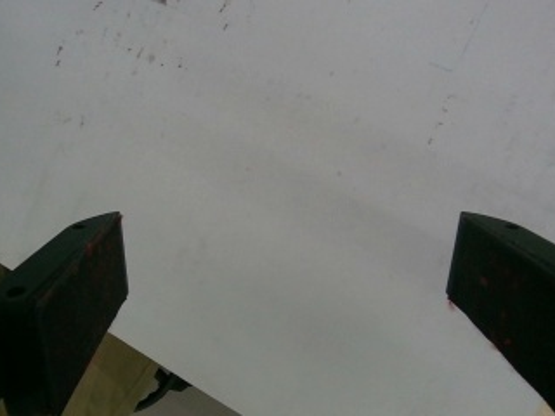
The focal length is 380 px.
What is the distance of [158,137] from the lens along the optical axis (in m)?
0.278

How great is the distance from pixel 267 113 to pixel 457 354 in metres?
0.199

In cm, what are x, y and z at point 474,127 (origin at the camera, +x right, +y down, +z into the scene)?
(12.5, -5.2, 25.0)

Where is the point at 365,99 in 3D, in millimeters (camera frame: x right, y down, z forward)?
(59, -74, 260)

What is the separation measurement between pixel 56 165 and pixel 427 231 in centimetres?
27.9

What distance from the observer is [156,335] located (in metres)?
0.265

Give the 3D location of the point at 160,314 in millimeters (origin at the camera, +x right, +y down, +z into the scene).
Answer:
(-85, 77, 266)

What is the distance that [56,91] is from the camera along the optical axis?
0.293 metres

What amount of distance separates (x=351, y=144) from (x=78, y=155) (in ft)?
0.680

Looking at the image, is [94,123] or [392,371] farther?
[94,123]

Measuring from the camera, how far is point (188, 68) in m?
0.279

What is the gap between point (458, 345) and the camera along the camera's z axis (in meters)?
0.240

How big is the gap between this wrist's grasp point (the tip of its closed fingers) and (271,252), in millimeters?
149

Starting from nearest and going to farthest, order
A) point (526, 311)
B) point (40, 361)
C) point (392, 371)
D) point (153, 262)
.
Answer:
point (40, 361) < point (526, 311) < point (392, 371) < point (153, 262)

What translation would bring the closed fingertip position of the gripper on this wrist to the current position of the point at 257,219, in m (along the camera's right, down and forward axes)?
(-0.015, 0.001, 0.150)

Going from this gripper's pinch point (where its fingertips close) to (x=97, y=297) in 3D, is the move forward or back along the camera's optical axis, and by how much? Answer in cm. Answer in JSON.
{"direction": "back", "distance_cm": 3.6}

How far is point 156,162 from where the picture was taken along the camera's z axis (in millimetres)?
276

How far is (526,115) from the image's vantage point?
0.246 meters

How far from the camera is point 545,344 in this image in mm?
73

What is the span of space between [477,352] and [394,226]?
9.1 centimetres

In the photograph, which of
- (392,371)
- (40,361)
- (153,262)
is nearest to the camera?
(40,361)

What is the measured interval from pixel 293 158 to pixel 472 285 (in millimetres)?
181

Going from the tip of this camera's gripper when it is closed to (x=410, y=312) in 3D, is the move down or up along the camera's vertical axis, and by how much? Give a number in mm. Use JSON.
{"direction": "down", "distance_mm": 60}

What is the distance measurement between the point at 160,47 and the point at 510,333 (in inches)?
11.27

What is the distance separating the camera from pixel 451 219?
9.73 inches

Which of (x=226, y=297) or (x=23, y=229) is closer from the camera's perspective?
(x=226, y=297)
